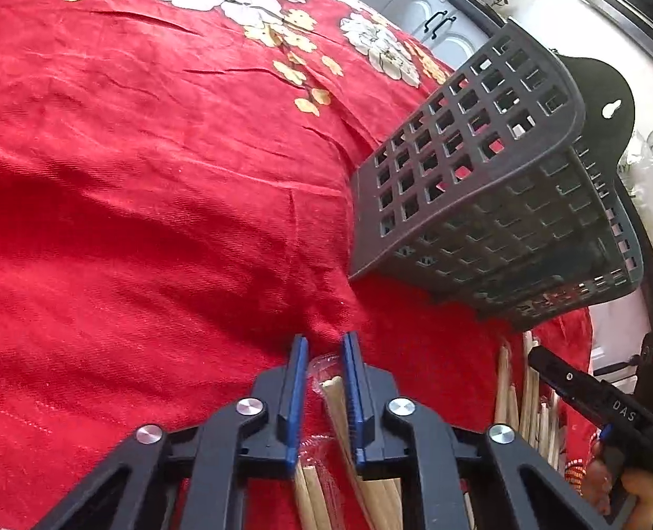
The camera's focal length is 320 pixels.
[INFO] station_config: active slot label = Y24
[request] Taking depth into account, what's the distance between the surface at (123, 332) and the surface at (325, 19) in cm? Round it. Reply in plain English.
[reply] The distance from the surface at (123, 332) to the surface at (325, 19) is 31 cm.
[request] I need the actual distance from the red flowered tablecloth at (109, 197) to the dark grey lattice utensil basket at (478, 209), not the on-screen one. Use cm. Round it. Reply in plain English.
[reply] Measured point to point, the red flowered tablecloth at (109, 197) and the dark grey lattice utensil basket at (478, 209) are 13 cm apart.
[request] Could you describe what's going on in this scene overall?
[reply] A gripper with two dark, blue-edged jaws reaches over a red cloth decorated with white and gold flowers. A dark grey plastic basket full of square holes lies tipped on the cloth, and thin wooden sticks, some in clear plastic, are near the bottom. At the lower right, a hand holds a black device, with part of a pale room behind.
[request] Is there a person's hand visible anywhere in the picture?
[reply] Yes, at the lower right edge.
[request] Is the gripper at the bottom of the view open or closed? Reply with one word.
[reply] Open
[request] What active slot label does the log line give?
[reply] The log line gives the active slot label as Y24.
